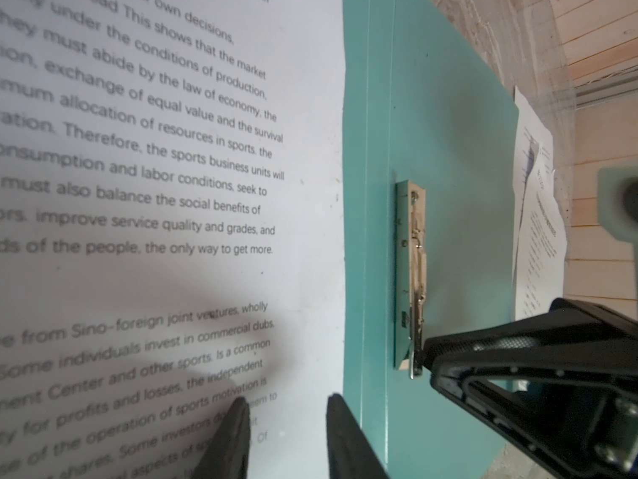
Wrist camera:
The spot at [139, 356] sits 7.1 centimeters from the camera.
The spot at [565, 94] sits 56.0 centimeters from the camera.
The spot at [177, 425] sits 7.8 centimeters from the camera.
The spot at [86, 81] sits 6.4 centimeters from the camera.
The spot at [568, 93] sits 58.8 centimeters from the camera.
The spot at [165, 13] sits 7.8 centimeters from the camera.
